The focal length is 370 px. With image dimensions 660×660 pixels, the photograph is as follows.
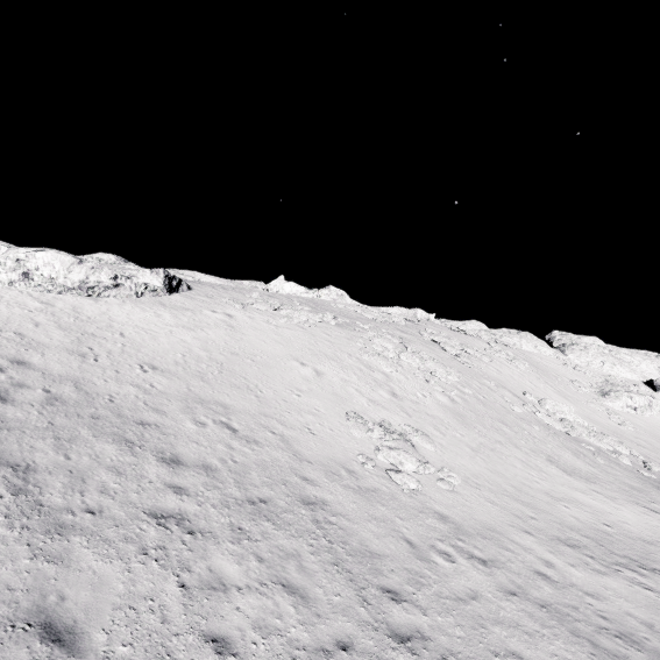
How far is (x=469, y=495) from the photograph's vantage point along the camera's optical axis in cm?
1490

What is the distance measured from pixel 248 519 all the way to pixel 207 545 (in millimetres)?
1370

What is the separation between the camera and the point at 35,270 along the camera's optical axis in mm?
21774

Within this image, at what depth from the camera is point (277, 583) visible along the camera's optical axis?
8.12m

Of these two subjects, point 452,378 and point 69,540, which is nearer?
point 69,540

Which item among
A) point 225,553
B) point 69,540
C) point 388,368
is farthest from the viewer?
point 388,368

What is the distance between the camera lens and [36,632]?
5711 mm

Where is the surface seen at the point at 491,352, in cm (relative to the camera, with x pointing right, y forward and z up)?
(1845, 4223, -251)

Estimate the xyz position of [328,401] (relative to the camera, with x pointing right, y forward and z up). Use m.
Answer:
(-0.04, 18.88, -3.55)

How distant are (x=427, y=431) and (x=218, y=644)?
14.5 m

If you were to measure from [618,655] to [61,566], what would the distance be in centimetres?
1221

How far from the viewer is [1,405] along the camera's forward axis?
1079 cm

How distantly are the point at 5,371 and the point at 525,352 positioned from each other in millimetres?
57307

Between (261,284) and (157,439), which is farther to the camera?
(261,284)

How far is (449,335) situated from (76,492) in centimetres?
3905

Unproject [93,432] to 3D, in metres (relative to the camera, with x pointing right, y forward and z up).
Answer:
(-6.83, 11.03, -2.95)

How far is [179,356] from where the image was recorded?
18.6m

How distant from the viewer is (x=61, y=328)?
18.0 meters

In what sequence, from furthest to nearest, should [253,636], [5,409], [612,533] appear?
[612,533] → [5,409] → [253,636]

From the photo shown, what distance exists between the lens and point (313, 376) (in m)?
21.0

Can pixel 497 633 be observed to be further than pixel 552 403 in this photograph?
No

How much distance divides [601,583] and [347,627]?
368 inches

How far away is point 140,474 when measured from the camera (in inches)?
394
